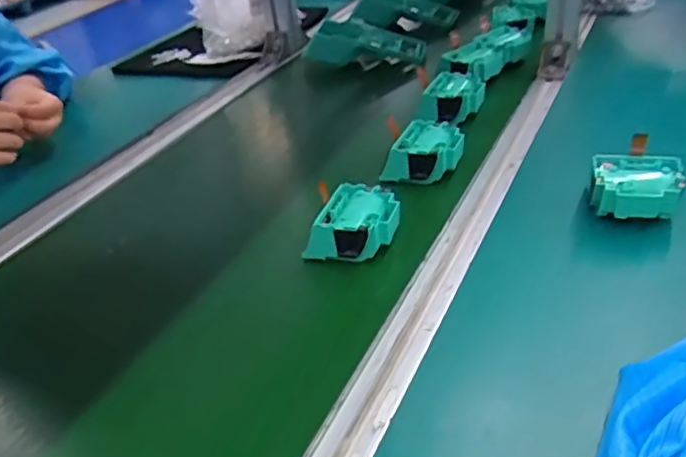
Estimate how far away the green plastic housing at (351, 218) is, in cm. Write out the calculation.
Edges: (312, 222), (399, 222)
True size ≈ 7.9 cm
Size in the image = 399 − 312 = 87 px
Focal length ≈ 610 px
Depth = focal length × true size ÷ size in the image = 610 × 7.9 ÷ 87 = 55.4 cm
